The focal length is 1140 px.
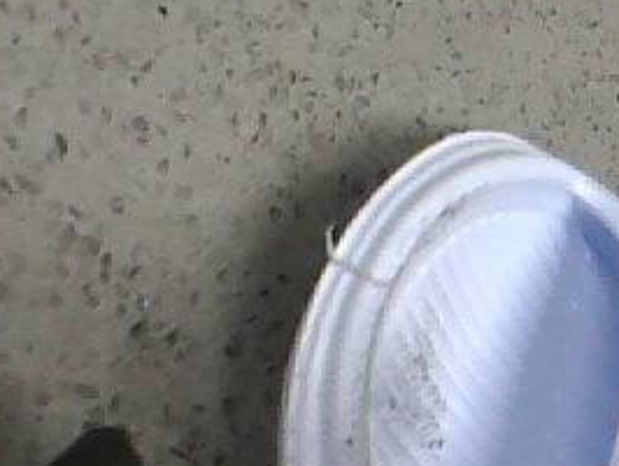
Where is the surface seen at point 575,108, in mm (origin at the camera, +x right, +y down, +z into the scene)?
(59, -28, 249)

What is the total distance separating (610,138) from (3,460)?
0.508 feet

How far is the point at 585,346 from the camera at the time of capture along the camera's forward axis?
0.204 metres

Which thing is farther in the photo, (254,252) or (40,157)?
(254,252)

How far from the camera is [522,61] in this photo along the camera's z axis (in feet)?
0.786

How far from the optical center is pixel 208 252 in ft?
0.603

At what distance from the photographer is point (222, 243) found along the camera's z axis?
0.185m

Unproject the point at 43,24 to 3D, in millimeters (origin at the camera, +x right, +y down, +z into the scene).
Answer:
(-38, -30, 171)

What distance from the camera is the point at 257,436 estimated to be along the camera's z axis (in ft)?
0.608

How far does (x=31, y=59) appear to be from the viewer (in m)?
0.169

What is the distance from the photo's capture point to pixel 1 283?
16.2 centimetres

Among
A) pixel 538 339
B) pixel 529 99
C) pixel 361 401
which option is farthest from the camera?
pixel 529 99

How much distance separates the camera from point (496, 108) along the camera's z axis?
0.762 feet

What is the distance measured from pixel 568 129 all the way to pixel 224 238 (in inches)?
3.79

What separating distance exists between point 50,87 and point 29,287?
2.9 centimetres

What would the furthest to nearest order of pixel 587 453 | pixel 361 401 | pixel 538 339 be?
pixel 538 339 > pixel 587 453 > pixel 361 401

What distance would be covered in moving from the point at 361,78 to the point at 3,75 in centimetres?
6.8

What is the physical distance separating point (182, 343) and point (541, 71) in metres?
0.108

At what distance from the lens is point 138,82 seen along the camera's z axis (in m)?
0.179

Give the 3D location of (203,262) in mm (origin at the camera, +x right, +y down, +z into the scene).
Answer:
(-16, 4, 183)

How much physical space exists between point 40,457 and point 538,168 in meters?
0.093

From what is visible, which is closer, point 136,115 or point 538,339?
point 136,115

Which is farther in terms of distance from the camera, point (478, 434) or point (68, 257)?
point (478, 434)
